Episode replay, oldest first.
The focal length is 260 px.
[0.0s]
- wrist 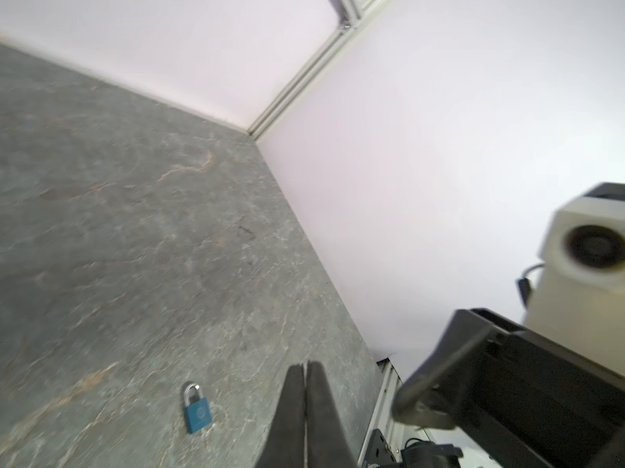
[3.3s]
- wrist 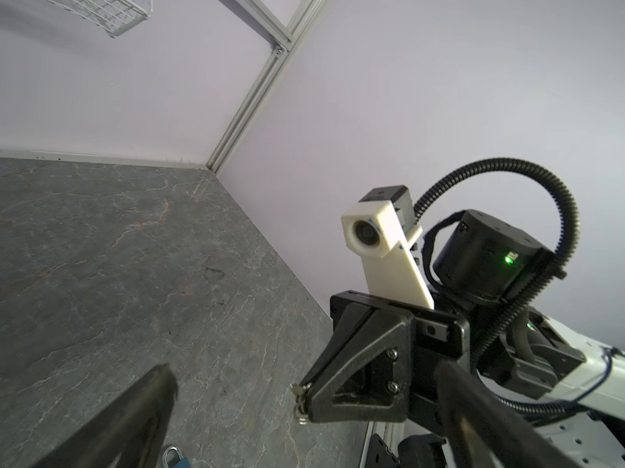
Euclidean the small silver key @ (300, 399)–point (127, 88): 0.585 m
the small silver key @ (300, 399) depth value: 0.144 m
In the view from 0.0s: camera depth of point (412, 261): 0.670 m
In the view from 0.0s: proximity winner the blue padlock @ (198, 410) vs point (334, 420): point (334, 420)
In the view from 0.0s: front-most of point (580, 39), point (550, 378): point (550, 378)
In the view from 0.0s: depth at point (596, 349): 0.133 m
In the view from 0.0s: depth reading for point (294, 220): 0.706 m
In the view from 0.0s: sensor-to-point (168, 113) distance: 0.503 m
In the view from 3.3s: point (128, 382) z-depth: 0.308 m
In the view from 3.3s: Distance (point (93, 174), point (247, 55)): 0.424 m
